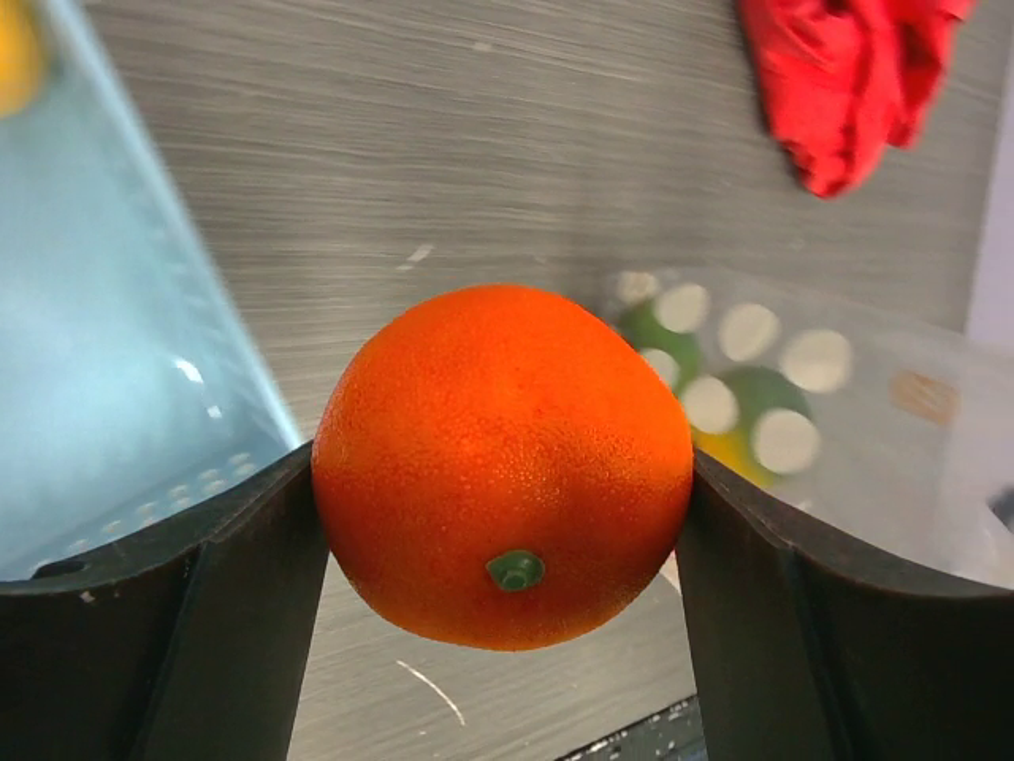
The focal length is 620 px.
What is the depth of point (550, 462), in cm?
10.3
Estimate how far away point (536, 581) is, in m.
0.107
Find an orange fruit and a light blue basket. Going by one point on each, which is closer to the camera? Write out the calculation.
Orange fruit: pixel (504, 452), depth ≈ 10.2 cm
Light blue basket: pixel (143, 405), depth ≈ 28.7 cm
Comparison: 10.2 < 28.7
Answer: orange fruit
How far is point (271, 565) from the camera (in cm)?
10.5
